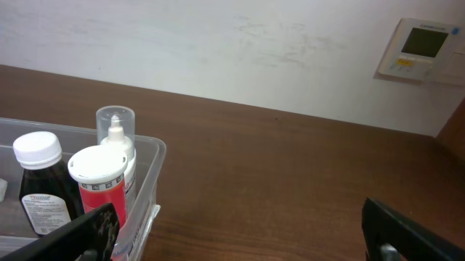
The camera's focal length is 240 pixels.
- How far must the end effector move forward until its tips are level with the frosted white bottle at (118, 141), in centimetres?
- 10.7 centimetres forward.
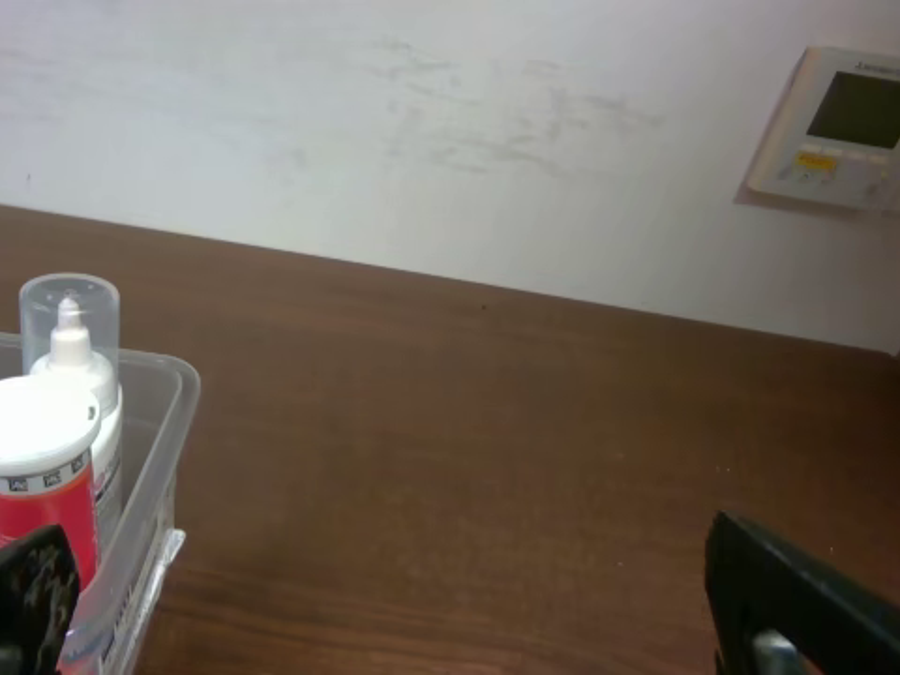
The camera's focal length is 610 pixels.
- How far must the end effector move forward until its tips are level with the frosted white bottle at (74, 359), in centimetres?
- 10.6 centimetres forward.
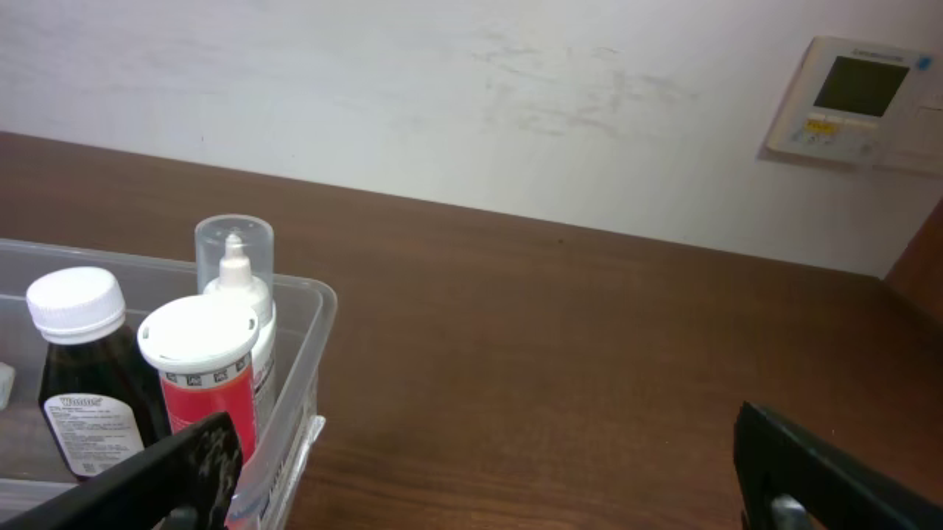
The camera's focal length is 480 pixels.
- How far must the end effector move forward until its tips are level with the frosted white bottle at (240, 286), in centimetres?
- 10.7 centimetres forward.
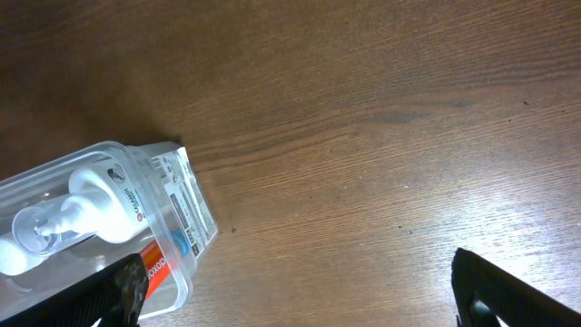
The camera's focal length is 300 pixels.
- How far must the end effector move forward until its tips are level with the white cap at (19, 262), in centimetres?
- 8.1 centimetres forward.
